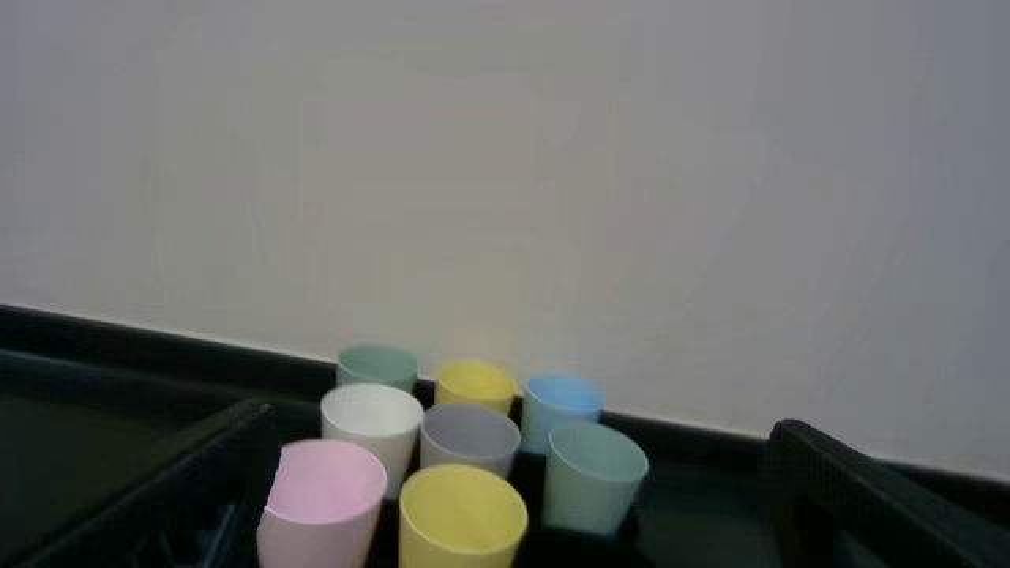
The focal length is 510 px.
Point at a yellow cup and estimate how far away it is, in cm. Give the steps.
Location: (464, 519)
Edges: (401, 515), (526, 515)
Apparent span = 526 - 401 = 125 px
Physical span: about 7.4 cm
Distance from the camera = focal length * physical span / apparent span = 510 * 7.4 / 125 = 30.2 cm
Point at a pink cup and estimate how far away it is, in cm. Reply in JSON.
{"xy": [324, 504], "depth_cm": 32.6}
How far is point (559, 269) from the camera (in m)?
0.50
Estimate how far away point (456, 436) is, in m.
0.40
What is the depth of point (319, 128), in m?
0.47
